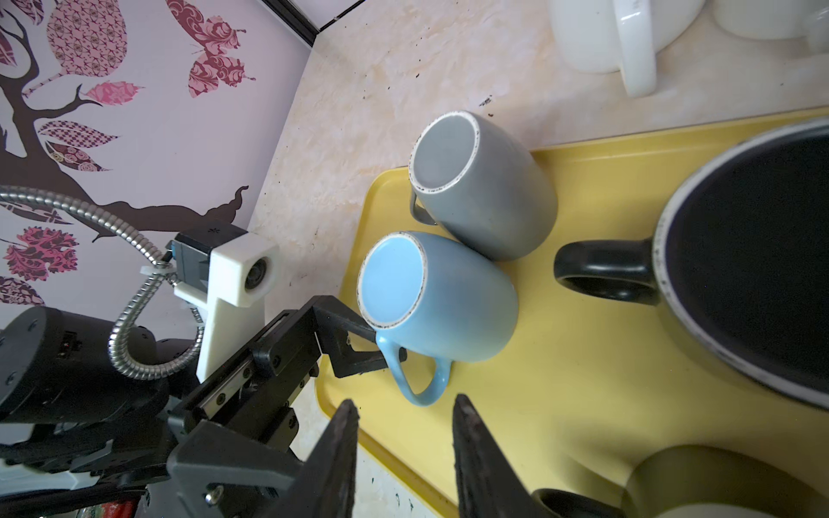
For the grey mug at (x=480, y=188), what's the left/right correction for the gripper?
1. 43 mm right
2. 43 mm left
1
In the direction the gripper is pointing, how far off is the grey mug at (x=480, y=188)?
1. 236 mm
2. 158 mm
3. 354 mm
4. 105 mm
4
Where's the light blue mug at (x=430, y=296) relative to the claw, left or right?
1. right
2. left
1
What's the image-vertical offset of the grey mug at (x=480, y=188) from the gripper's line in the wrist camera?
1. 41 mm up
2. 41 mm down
1
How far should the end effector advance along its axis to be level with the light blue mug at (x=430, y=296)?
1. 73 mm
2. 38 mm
1
